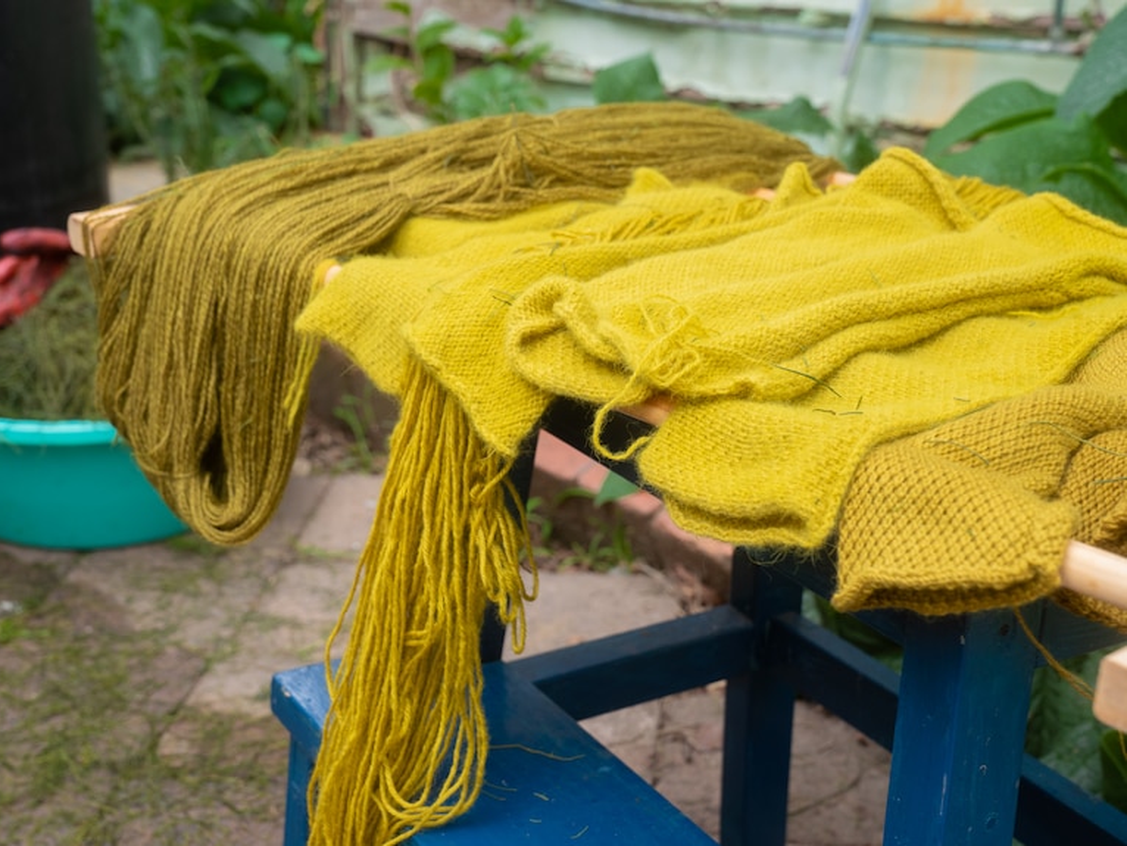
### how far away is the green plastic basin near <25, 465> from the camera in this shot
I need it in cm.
259.4 centimetres

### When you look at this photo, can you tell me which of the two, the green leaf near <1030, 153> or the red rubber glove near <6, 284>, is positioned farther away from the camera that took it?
The red rubber glove

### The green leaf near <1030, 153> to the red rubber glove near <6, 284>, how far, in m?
1.327 metres

